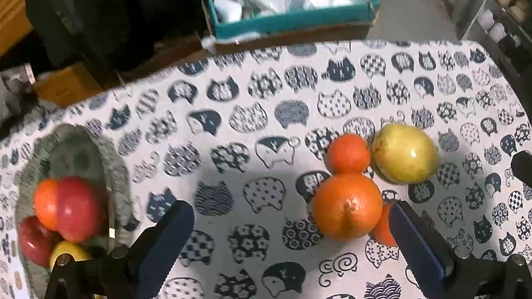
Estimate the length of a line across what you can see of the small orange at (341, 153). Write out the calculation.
Actual size ≈ 4.3 cm
Edge pixels: (326, 154), (369, 153)
Size in pixels = √((369 - 326)² + (154 - 153)²) = 43 px
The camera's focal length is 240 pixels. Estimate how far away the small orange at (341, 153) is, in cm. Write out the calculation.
Depth = focal length × actual size / size in pixels = 240 × 4.3 / 43 = 24.0 cm
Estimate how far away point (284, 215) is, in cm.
21.9
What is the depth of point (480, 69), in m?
0.323
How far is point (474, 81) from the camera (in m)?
0.317
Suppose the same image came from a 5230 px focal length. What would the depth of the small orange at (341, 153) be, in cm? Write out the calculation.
Depth = focal length × actual size / size in pixels = 5230 × 4.3 / 43 = 523.0 cm
